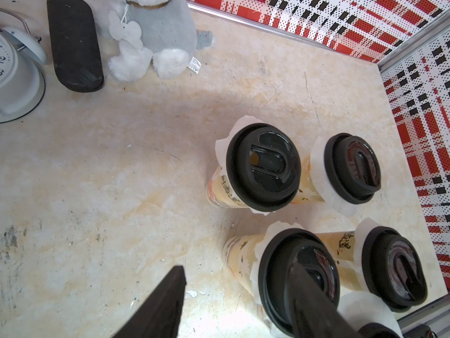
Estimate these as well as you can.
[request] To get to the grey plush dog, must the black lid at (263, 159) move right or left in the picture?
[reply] Left
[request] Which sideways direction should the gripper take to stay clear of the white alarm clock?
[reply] Right
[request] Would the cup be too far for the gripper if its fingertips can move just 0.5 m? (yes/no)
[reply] No
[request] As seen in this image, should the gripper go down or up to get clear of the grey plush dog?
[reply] Down
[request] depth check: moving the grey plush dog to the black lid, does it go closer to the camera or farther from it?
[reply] Closer
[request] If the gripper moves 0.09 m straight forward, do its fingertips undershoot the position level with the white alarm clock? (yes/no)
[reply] Yes
